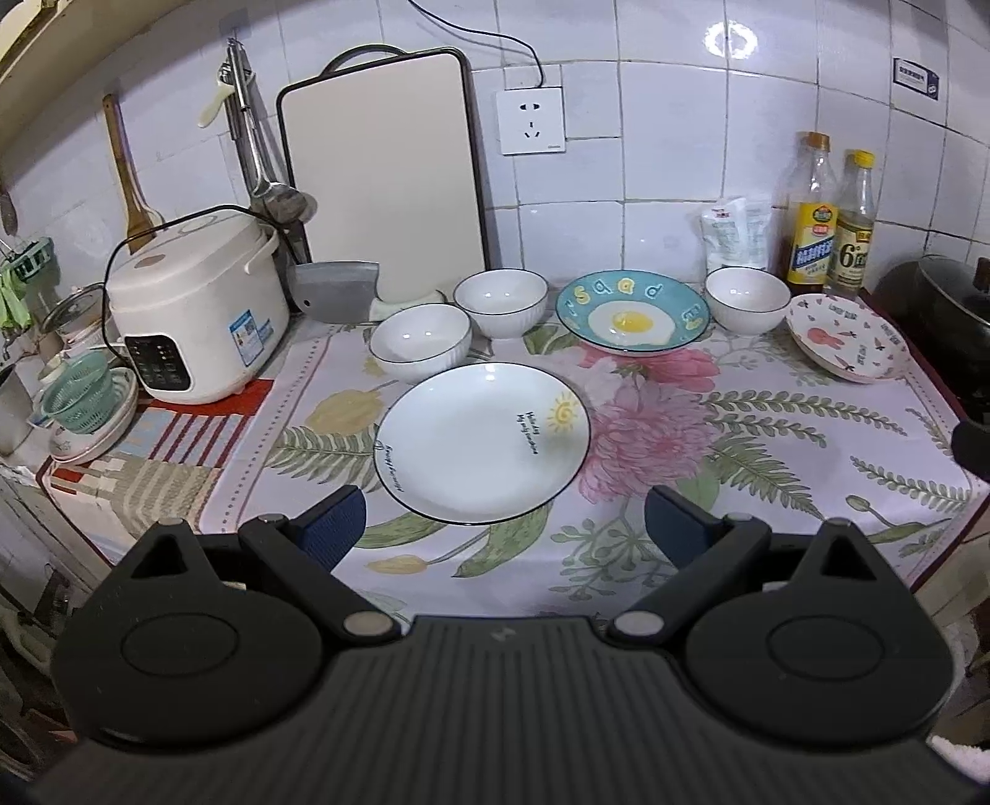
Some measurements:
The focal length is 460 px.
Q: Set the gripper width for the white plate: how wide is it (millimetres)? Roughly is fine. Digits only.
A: 202
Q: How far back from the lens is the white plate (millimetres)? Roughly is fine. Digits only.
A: 458
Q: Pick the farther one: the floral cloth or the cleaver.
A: cleaver
